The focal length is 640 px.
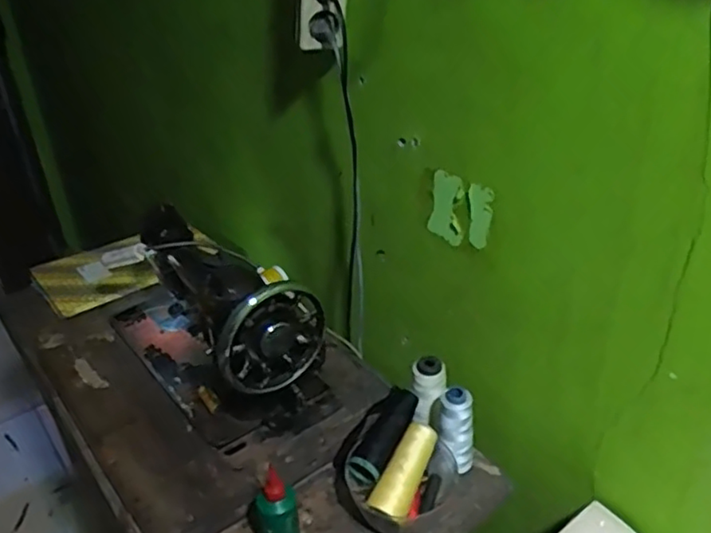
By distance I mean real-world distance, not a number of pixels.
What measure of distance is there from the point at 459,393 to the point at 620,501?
7.83 inches

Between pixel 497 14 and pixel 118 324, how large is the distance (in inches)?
28.53

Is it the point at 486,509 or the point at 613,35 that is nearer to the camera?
the point at 613,35

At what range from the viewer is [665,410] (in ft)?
1.983

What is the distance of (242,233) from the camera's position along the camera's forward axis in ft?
3.845

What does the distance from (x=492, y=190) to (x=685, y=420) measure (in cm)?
28.9

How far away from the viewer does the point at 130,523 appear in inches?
28.27

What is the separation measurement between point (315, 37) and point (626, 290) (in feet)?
1.453

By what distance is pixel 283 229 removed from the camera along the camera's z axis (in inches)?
44.47

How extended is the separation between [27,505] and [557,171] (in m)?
1.627

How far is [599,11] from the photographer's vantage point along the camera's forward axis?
51.4cm

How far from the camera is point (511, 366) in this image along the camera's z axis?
2.556 ft

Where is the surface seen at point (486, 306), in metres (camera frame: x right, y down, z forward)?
(0.158, 0.048, 0.771)

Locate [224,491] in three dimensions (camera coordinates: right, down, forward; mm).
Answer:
(-150, 257, 727)

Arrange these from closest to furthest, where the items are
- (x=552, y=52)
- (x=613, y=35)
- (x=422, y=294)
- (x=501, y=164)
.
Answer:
(x=613, y=35) < (x=552, y=52) < (x=501, y=164) < (x=422, y=294)

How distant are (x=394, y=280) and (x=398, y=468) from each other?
0.966ft

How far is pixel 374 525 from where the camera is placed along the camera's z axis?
0.678 metres

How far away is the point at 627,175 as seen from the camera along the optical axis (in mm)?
546

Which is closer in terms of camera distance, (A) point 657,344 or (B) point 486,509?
(A) point 657,344

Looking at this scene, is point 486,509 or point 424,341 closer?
point 486,509

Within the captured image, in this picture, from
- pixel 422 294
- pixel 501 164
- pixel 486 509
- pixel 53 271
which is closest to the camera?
pixel 501 164

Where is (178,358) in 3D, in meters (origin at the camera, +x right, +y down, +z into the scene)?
(-0.260, 0.136, 0.935)

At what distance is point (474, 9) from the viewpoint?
612mm
